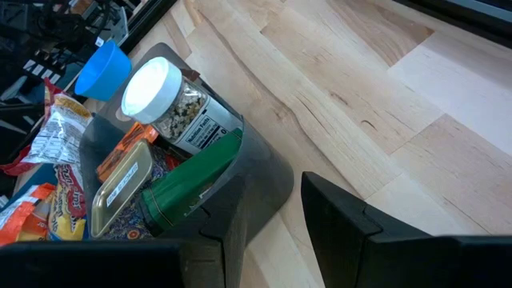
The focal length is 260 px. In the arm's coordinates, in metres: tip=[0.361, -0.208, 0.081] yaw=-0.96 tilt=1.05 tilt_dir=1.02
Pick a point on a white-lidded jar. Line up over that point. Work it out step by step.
White-lidded jar: at (163, 95)
Where the gripper would land: (345, 229)
Gap right in the image ~ -0.064 m
Gap up in the image ~ 0.068 m
Image right, in the arm's axes = (cos(yaw), sin(yaw)) = (cos(-0.96), sin(-0.96)) = (0.574, -0.819)
Image up, in the arm's axes = (-sin(yaw), cos(yaw)) = (0.819, 0.574)
Move = gap right * image right + gap up * image up = -0.064 * (0.574, -0.819) + 0.068 * (0.819, 0.574) = (0.019, 0.091) m
New position = tip + move = (0.361, -0.208) + (0.019, 0.091) = (0.380, -0.117) m
Length of the move = sqrt(0.019**2 + 0.091**2) = 0.093 m
Already lined up (within 0.02 m)? 0.093 >= 0.02, so no
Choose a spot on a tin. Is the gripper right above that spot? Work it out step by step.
Tin: at (120, 188)
Where the gripper would land: (345, 229)
Gap right in the image ~ -0.126 m
Gap up in the image ~ 0.028 m
Image right, in the arm's axes = (cos(yaw), sin(yaw)) = (cos(-0.96), sin(-0.96)) = (0.574, -0.819)
Image up, in the arm's axes = (-sin(yaw), cos(yaw)) = (0.819, 0.574)
Move = gap right * image right + gap up * image up = -0.126 * (0.574, -0.819) + 0.028 * (0.819, 0.574) = (-0.049, 0.119) m
New position = tip + move = (0.361, -0.208) + (-0.049, 0.119) = (0.312, -0.089) m
Length of the move = sqrt((-0.049)**2 + 0.119**2) = 0.129 m
Lined up (within 0.02 m)? 0.129 >= 0.02, so no
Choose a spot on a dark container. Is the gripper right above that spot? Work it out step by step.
Dark container: at (256, 173)
Where the gripper would land: (345, 229)
Gap right in the image ~ -0.031 m
Gap up in the image ~ 0.027 m
Image right, in the arm's axes = (cos(yaw), sin(yaw)) = (cos(-0.96), sin(-0.96)) = (0.574, -0.819)
Image up, in the arm's axes = (-sin(yaw), cos(yaw)) = (0.819, 0.574)
Move = gap right * image right + gap up * image up = -0.031 * (0.574, -0.819) + 0.027 * (0.819, 0.574) = (0.004, 0.041) m
New position = tip + move = (0.361, -0.208) + (0.004, 0.041) = (0.365, -0.167) m
Length of the move = sqrt(0.004**2 + 0.041**2) = 0.041 m
Lined up (within 0.02 m)? 0.041 >= 0.02, so no
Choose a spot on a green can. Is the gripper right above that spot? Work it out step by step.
Green can: at (192, 188)
Where the gripper would land: (345, 229)
Gap right in the image ~ -0.062 m
Gap up in the image ~ 0.016 m
Image right, in the arm's axes = (cos(yaw), sin(yaw)) = (cos(-0.96), sin(-0.96)) = (0.574, -0.819)
Image up, in the arm's axes = (-sin(yaw), cos(yaw)) = (0.819, 0.574)
Move = gap right * image right + gap up * image up = -0.062 * (0.574, -0.819) + 0.016 * (0.819, 0.574) = (-0.022, 0.060) m
New position = tip + move = (0.361, -0.208) + (-0.022, 0.060) = (0.339, -0.148) m
Length of the move = sqrt((-0.022)**2 + 0.060**2) = 0.064 m
Lined up (within 0.02 m)? 0.064 >= 0.02, so no
